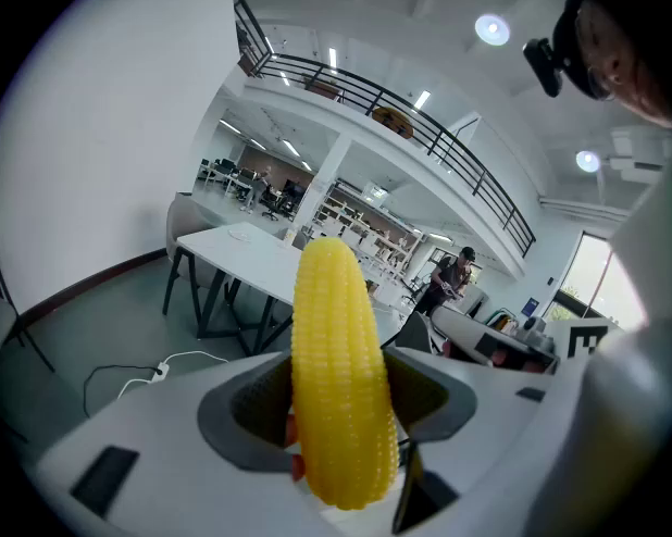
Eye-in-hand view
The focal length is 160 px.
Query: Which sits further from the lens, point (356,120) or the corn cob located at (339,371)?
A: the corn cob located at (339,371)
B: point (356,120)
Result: B
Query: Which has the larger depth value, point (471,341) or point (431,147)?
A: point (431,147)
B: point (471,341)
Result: A
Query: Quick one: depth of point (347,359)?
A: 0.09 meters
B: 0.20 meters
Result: A
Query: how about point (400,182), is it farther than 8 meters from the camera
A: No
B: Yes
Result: A
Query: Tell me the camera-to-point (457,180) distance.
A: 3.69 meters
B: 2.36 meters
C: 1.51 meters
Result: B
